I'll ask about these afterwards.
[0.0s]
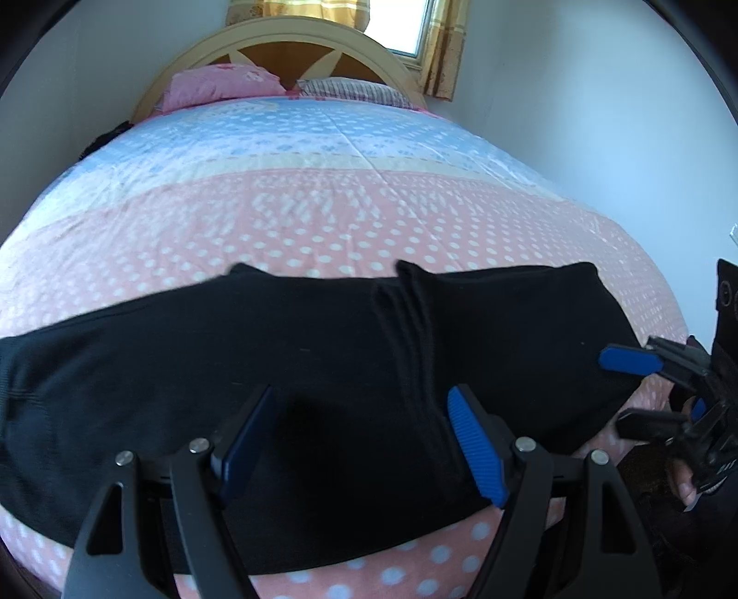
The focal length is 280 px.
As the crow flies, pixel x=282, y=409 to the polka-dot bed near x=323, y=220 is 190 millimetres.
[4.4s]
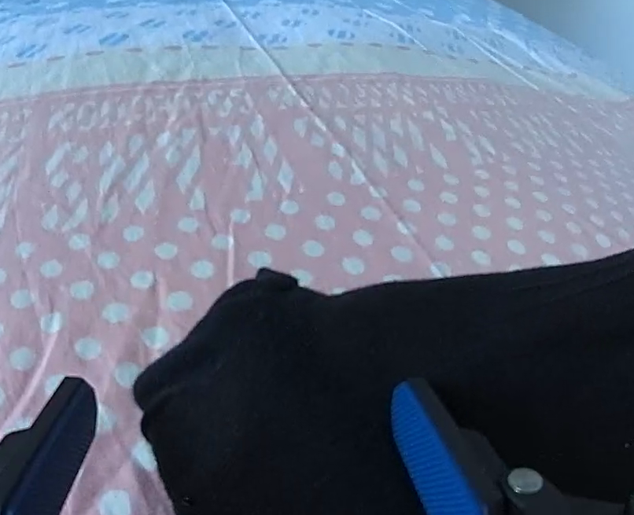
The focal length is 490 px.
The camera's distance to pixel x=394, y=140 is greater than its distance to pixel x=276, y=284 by 164 millimetres.
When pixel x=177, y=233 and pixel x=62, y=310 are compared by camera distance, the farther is pixel x=177, y=233.
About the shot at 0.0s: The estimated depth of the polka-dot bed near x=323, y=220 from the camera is 255 millimetres.
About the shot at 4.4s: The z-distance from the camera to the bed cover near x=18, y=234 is 185 millimetres.
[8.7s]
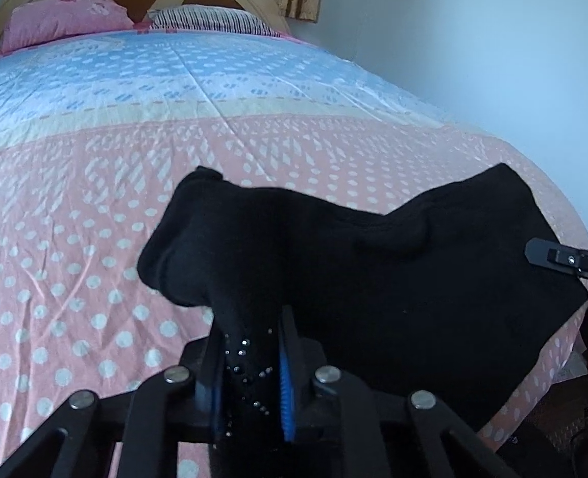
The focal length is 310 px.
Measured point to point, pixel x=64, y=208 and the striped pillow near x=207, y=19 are 1433 millimetres apart.
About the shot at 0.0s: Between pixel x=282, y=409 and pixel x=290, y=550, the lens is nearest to pixel x=290, y=550.
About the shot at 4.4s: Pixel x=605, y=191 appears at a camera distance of 294 millimetres.
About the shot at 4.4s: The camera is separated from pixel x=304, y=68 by 372 millimetres.
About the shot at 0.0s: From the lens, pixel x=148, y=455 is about 90 millimetres away.
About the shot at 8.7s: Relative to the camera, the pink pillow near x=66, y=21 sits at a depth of 762 millimetres.
